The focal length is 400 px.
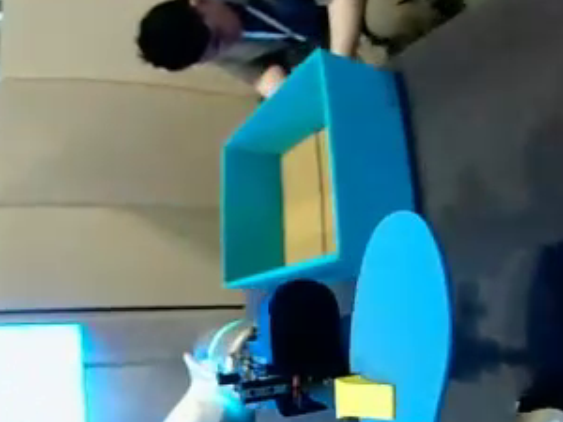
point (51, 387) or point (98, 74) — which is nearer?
point (51, 387)

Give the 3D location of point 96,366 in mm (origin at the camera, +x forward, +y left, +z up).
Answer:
(1635, 894, -702)

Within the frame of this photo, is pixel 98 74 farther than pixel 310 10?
Yes

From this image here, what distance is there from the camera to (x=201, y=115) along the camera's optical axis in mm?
2519

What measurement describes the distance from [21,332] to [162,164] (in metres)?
1.281

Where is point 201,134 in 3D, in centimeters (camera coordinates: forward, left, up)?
(249.6, 50.1, 51.1)

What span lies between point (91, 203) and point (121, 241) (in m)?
0.325

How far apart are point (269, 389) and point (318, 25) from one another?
1097 millimetres

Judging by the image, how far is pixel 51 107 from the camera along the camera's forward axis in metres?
2.078

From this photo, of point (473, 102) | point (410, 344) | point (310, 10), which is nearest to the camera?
point (410, 344)

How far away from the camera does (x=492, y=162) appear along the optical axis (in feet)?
1.398

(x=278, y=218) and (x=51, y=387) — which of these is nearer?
(x=278, y=218)

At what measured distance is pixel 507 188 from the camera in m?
0.403

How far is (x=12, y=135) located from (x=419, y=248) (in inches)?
96.55

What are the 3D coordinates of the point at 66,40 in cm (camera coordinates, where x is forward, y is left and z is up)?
(192.6, 120.1, 108.4)

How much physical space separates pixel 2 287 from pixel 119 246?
0.675 meters

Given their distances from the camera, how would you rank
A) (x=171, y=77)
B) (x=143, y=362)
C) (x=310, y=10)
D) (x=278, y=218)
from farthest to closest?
(x=171, y=77), (x=143, y=362), (x=310, y=10), (x=278, y=218)

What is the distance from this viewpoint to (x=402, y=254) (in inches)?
9.14

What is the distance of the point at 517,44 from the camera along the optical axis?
0.396 meters

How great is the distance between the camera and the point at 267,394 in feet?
0.889

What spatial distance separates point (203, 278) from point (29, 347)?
0.994 meters

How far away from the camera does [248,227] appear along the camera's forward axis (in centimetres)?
80.3

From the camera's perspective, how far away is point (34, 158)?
6.562 feet
